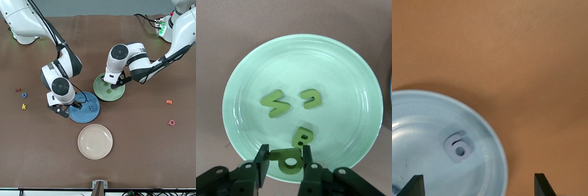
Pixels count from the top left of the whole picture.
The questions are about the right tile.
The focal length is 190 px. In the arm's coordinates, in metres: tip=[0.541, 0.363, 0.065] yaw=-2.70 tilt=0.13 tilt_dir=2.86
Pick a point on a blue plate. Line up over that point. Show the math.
Blue plate: at (498, 156)
Going straight down, the gripper lands at: (477, 149)
Error right in the picture: about 0.023 m
Error up in the picture: about -0.004 m
Picture right, in the arm's axes = (cos(yaw), sin(yaw)) = (cos(-2.70), sin(-2.70)) = (-0.904, -0.427)
Picture up, in the arm's axes = (-sin(yaw), cos(yaw)) = (0.427, -0.904)
Move = error right * picture right + error up * picture up = 0.023 * (-0.904, -0.427) + (-0.004) * (0.427, -0.904) = (-0.023, -0.006) m
New position = tip + move = (0.541, 0.363) + (-0.023, -0.006) = (0.518, 0.357) m
Length of the move = sqrt((-0.023)^2 + (-0.006)^2) = 0.024 m
Lined up already (within 0.02 m)? 0.024 >= 0.02, so no
